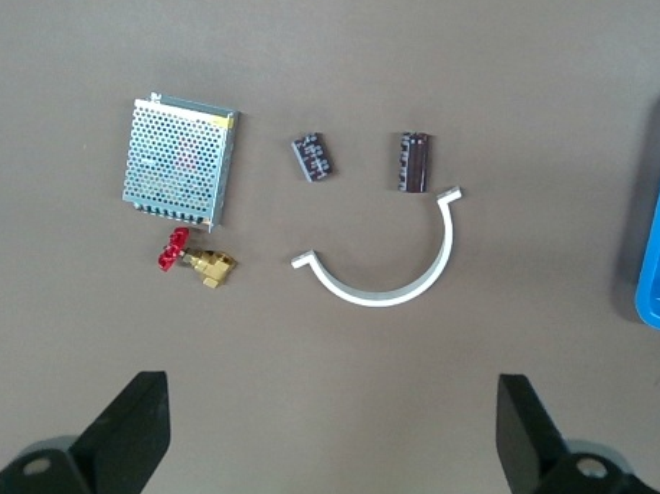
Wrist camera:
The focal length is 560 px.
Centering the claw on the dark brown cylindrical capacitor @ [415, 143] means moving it 5.9 centimetres to the right and 7.7 centimetres up.
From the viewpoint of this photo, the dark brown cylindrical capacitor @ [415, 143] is 58.2 centimetres away.
